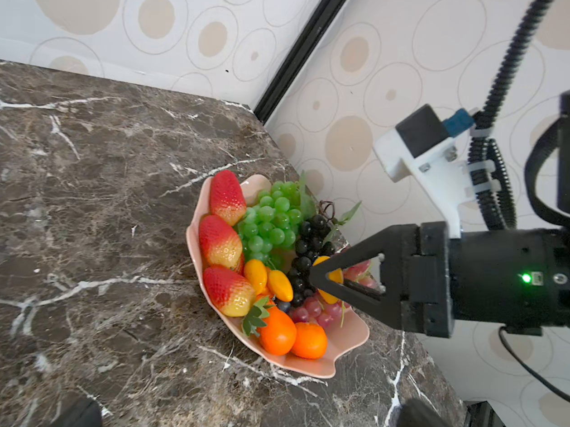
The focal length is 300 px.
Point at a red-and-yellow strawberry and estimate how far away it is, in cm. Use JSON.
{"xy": [226, 194], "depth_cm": 34.0}
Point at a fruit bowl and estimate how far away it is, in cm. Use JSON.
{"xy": [347, 335], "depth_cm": 35.7}
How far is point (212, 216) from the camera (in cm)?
33.5
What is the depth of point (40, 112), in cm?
36.5
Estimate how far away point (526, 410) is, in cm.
52.2
